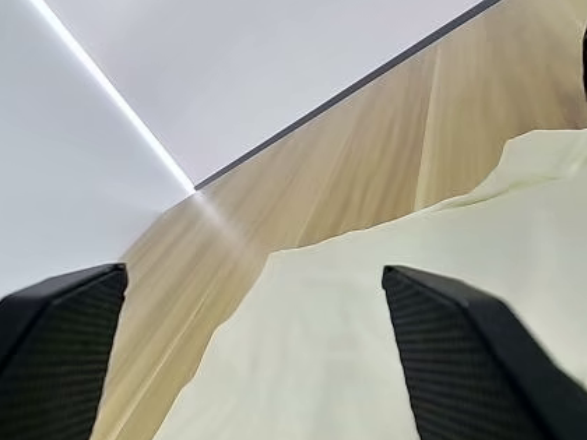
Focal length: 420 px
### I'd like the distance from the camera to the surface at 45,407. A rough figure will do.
The camera is 6 cm from the surface at 45,407.

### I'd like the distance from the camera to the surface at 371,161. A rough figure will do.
The camera is 47 cm from the surface at 371,161.

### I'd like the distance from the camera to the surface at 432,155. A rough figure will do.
The camera is 40 cm from the surface at 432,155.

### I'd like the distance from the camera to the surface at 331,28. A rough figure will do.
The camera is 74 cm from the surface at 331,28.

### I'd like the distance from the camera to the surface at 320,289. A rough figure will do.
The camera is 33 cm from the surface at 320,289.

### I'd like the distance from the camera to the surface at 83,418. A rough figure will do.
The camera is 7 cm from the surface at 83,418.

